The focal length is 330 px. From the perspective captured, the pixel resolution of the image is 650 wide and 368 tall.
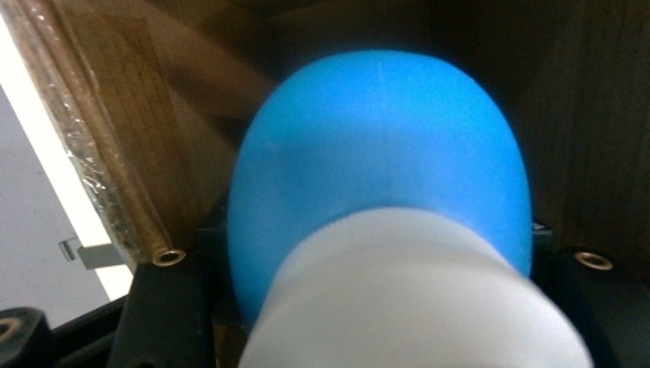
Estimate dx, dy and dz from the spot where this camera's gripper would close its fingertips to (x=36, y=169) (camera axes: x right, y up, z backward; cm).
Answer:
(-84.2, 5.1, -83.6)

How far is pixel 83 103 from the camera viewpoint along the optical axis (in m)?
0.05

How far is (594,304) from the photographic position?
0.222 feet

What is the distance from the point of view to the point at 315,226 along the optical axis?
0.08m

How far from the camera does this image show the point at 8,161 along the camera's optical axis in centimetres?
94.6

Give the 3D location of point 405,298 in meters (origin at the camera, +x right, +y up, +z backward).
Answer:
(0.013, -0.018, -0.052)

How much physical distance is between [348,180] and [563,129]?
2.39 inches

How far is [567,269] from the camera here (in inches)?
3.02

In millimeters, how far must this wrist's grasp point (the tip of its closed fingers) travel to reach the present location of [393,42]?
122

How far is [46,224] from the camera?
3.305ft

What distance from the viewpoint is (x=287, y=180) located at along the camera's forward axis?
0.256ft

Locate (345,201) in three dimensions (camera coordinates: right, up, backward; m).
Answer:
(0.005, -0.004, -0.074)

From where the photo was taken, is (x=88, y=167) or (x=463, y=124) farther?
(x=463, y=124)

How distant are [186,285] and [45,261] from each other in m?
1.33

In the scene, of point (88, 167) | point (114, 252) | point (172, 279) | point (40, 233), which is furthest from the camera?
point (40, 233)

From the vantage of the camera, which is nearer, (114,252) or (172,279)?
(172,279)

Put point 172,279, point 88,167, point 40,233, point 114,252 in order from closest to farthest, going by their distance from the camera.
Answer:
1. point 88,167
2. point 172,279
3. point 114,252
4. point 40,233

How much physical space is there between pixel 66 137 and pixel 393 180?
0.06 metres

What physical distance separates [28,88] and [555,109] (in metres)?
0.31

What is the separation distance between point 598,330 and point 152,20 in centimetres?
11.2

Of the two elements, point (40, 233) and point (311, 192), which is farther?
point (40, 233)

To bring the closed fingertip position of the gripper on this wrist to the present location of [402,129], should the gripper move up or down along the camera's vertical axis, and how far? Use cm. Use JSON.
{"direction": "up", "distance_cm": 2.0}

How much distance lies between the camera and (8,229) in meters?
1.02

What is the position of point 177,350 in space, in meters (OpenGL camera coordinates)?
(-0.027, -0.030, -0.061)

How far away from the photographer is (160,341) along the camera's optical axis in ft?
0.20

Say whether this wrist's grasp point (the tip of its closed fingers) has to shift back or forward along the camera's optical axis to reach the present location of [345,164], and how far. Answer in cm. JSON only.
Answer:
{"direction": "back", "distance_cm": 3.9}
